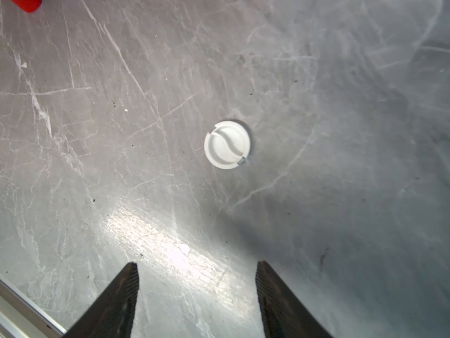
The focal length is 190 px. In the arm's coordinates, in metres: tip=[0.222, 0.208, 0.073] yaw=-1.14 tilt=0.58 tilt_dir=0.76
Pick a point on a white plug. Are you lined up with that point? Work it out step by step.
White plug: pixel (226, 144)
Where the gripper would land: (214, 237)
Gap right in the picture ≈ 0.011 m
Gap up in the picture ≈ 0.072 m
Picture right, in the arm's axes = (cos(yaw), sin(yaw)) = (cos(-1.14), sin(-1.14)) = (0.418, -0.909)
Picture up, in the arm's axes = (-sin(yaw), cos(yaw)) = (0.909, 0.418)
Move = gap right · picture right + gap up · picture up = 0.011 · (0.418, -0.909) + 0.072 · (0.909, 0.418) = (0.070, 0.020) m
Goal = tip + move = (0.222, 0.208) + (0.070, 0.020) = (0.292, 0.228) m
Length of the move = √(0.070² + 0.020²) = 0.073 m
Lined up (within 0.02 m)? 0.073 ≥ 0.02, so no
